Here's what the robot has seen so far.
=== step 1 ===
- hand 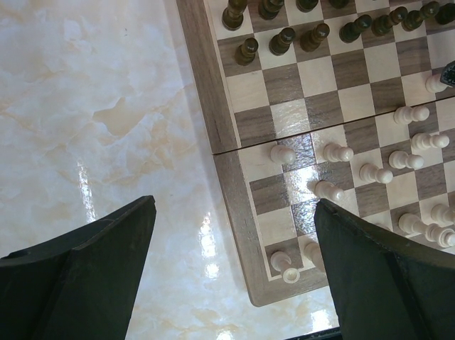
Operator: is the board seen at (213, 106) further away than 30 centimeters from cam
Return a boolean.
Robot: false
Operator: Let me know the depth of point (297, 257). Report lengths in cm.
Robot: 24.8 centimeters
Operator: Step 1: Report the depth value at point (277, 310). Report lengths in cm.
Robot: 27.9 centimeters
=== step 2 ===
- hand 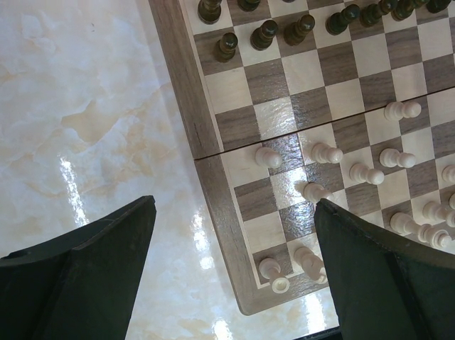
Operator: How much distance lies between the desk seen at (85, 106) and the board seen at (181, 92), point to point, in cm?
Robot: 8.0 centimeters
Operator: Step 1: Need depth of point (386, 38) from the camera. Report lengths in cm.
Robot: 23.8 centimeters
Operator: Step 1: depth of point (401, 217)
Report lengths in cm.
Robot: 25.7 centimeters
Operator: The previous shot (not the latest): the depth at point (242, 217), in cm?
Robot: 23.7 centimeters
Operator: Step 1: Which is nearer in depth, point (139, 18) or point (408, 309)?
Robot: point (408, 309)
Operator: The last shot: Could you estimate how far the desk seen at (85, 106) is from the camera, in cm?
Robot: 21.8 centimeters
